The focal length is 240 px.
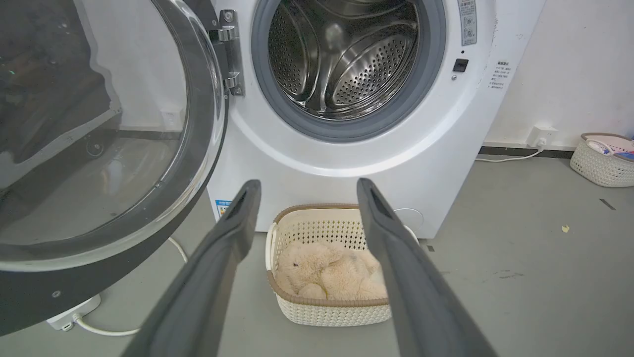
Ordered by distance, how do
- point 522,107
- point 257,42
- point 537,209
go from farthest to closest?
point 522,107
point 537,209
point 257,42

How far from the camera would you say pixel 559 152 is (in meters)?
1.125

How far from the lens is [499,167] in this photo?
1055 mm

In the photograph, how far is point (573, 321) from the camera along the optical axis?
53.0 centimetres

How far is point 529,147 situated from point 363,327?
1.177m

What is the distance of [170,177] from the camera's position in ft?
1.010

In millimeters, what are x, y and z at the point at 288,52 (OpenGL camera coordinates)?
(-85, 372, -751)

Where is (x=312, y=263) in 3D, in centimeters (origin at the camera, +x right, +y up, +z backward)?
(-0.6, -18.8, -49.7)

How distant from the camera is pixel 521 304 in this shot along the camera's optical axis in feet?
1.852

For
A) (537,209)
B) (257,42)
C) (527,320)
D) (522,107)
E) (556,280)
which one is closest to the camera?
(257,42)

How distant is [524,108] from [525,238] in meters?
0.613

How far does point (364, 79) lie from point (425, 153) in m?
0.394

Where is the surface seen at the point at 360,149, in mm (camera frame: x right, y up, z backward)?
(98, 50, -535)

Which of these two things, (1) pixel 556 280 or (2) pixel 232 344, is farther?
(1) pixel 556 280

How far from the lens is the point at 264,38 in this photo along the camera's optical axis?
41.4 cm

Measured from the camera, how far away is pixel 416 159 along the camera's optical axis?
524 mm

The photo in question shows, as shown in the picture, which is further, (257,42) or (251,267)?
(251,267)

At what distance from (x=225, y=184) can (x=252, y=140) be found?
0.467ft

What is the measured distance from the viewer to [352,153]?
0.539 m

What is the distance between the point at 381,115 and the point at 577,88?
3.608 ft

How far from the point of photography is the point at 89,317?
1.638ft

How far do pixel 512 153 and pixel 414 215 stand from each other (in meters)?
0.871
